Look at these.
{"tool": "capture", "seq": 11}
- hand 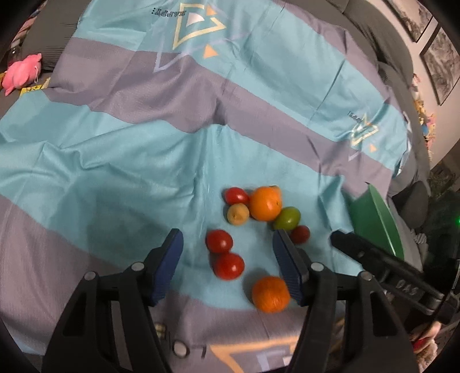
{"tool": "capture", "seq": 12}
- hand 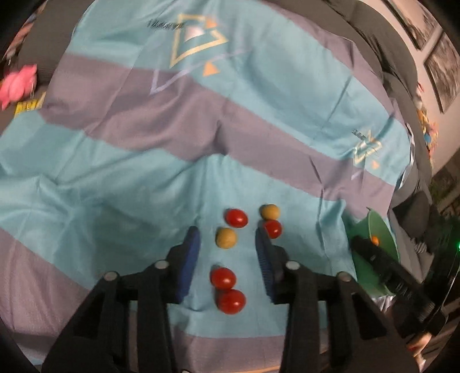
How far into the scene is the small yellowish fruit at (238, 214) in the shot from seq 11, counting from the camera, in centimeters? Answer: 19.7 centimeters
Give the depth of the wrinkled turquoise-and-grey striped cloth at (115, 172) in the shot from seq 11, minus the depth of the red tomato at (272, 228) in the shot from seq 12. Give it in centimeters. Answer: -5.8 centimeters
